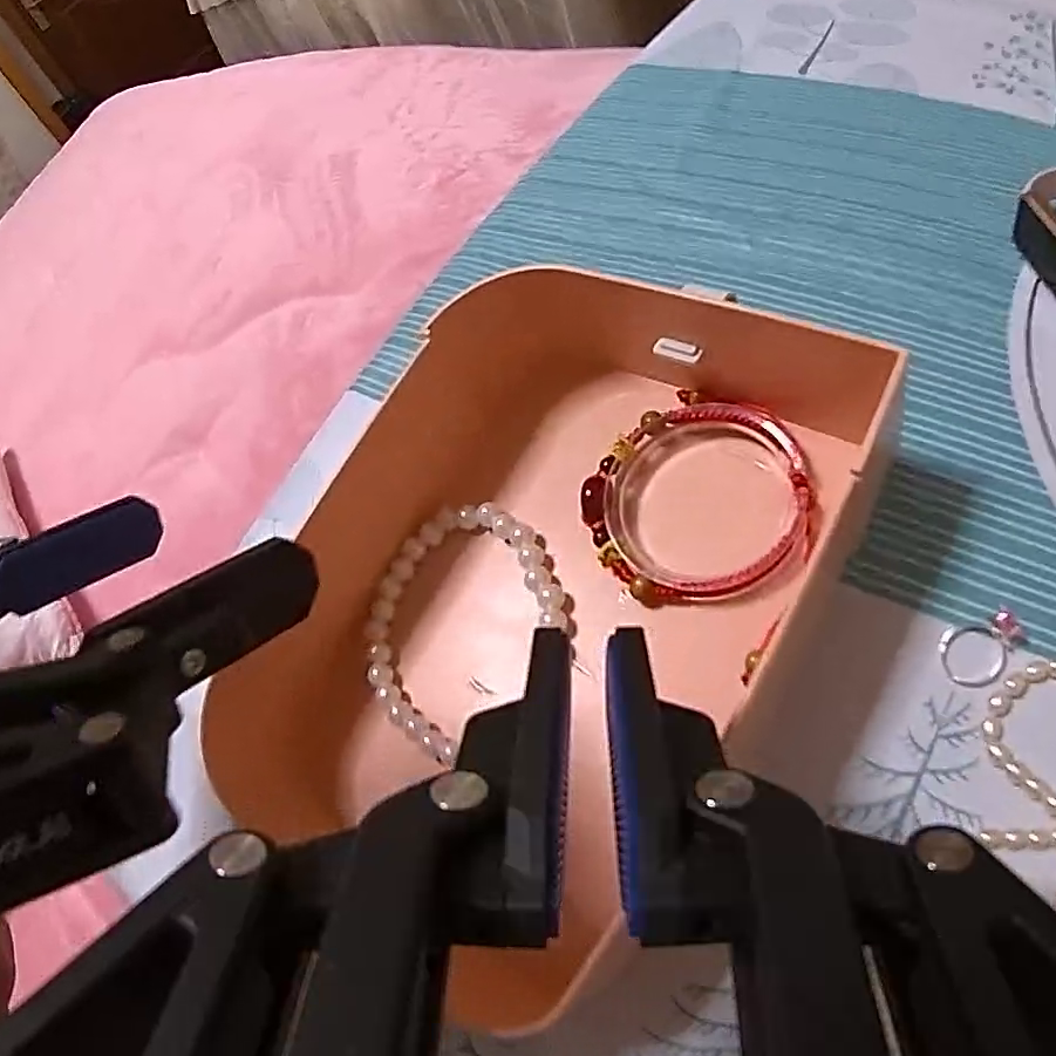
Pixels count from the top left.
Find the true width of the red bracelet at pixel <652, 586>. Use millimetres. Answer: 65 mm or so.
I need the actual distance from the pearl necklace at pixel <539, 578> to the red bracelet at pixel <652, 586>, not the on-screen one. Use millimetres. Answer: approx 34 mm
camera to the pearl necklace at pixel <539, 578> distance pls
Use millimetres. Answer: The pearl necklace at pixel <539, 578> sits about 205 mm away.
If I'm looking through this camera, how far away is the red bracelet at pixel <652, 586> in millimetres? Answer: 193 mm, roughly.
